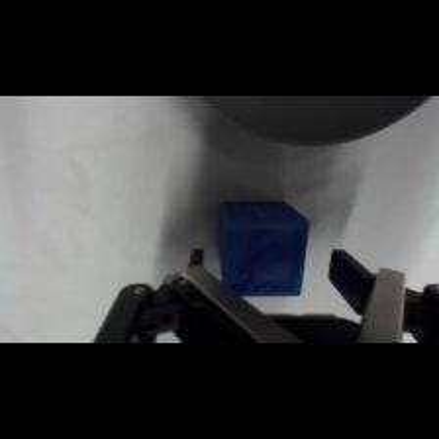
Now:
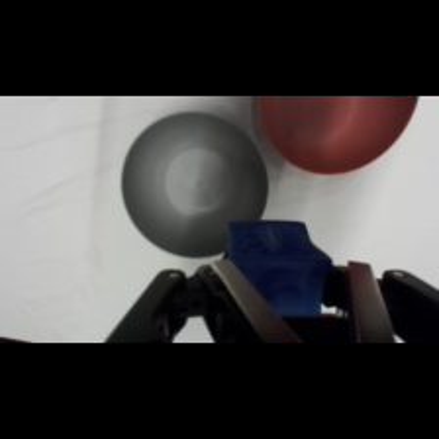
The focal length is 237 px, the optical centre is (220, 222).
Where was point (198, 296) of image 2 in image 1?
on the gripper
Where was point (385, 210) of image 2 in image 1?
out of view
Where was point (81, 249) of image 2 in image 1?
[43, 169]
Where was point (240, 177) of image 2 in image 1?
out of view
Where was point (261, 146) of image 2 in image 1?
out of view
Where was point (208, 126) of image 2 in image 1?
out of view
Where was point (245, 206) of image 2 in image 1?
out of view
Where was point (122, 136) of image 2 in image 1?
out of view
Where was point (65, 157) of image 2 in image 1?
out of view
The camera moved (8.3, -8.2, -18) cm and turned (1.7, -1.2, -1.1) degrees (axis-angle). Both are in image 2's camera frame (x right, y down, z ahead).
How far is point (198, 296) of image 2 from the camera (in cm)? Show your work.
Match in image 1: it moves with the camera, so can't triangulate
Depth by eye ≈ 10.9 cm
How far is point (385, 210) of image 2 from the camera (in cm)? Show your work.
Match in image 1: out of view, so can't triangulate
Depth by eye ≈ 35.6 cm
